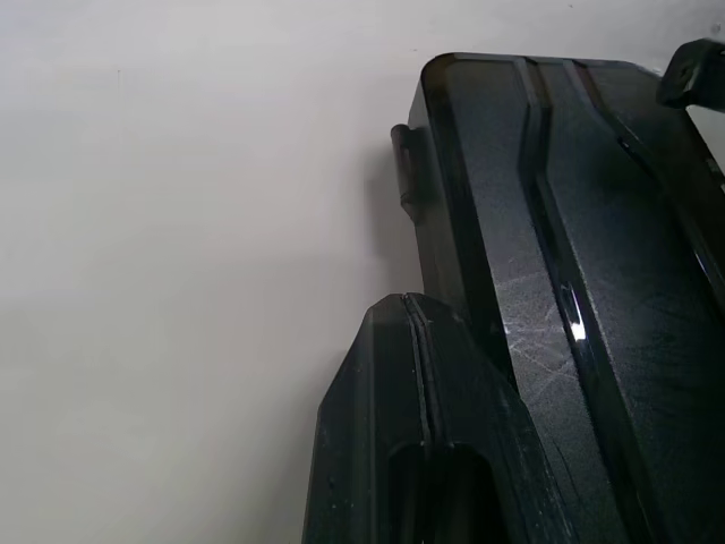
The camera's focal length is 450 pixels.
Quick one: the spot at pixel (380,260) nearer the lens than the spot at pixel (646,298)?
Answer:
Nope
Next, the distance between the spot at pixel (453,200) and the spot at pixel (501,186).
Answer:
12 mm
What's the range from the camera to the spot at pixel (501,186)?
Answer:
101 mm
